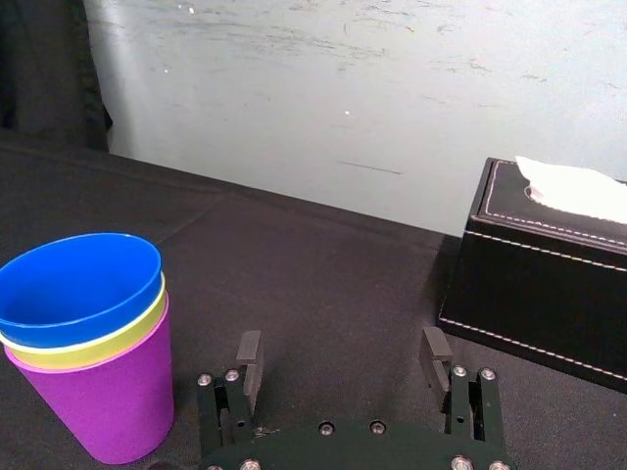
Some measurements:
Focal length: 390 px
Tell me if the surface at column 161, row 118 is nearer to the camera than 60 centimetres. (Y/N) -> N
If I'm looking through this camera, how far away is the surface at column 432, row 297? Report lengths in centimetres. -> 31.6 centimetres
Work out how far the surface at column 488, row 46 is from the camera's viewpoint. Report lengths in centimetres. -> 52.5 centimetres
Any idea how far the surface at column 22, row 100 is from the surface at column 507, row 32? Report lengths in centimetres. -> 84.1 centimetres
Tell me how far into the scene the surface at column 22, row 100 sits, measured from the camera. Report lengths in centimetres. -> 72.4 centimetres
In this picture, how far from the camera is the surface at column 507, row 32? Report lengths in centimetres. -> 50.9 centimetres
